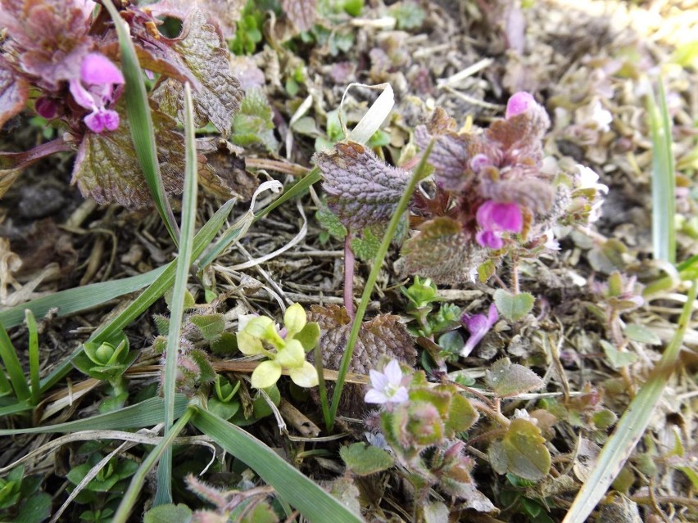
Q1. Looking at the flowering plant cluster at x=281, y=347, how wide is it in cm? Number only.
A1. 1.4

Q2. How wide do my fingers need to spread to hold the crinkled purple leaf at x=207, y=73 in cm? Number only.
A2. 1.4

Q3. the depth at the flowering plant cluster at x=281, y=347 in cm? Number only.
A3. 9.6

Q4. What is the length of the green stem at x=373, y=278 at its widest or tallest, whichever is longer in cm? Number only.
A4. 4.5

